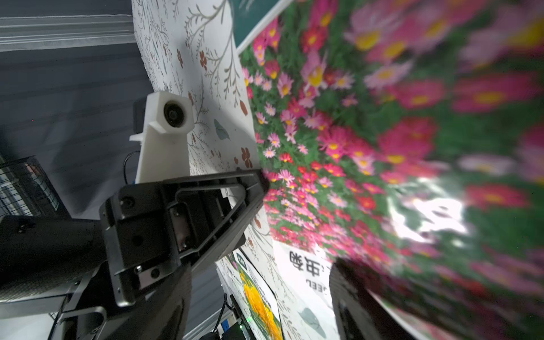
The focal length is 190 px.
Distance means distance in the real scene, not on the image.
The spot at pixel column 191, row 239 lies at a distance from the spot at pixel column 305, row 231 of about 76 millimetres.
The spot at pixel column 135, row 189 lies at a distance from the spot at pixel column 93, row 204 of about 597 millimetres.
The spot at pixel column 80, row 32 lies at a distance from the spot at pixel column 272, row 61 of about 637 millimetres.
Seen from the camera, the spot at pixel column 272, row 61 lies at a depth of 83 millimetres.
